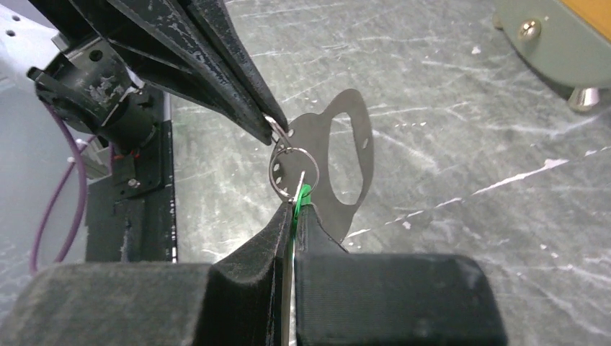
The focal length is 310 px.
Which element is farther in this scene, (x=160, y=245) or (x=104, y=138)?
(x=104, y=138)

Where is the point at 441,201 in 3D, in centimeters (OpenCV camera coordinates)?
(13.6, 3.1, 32.5)

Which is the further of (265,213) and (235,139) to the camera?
(235,139)

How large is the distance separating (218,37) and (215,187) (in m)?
0.306

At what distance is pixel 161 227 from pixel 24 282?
0.185 meters

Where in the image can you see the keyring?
(288, 169)

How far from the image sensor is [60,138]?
49.9 centimetres

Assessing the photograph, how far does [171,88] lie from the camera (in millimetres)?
146

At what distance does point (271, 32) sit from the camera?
517mm

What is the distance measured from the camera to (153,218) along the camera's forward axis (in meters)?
0.390

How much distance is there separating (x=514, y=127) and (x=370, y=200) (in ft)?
0.594

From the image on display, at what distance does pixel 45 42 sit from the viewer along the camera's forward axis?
0.319m

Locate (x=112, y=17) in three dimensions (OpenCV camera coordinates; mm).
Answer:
(-79, -61, 123)

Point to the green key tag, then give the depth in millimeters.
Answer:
(303, 193), 141 millimeters

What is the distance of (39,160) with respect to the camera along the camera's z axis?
486 millimetres

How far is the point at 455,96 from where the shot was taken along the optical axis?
38.2cm

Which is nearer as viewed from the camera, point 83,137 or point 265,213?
point 265,213

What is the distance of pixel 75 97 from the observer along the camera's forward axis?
328 mm

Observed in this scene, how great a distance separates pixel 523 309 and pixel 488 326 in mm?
307
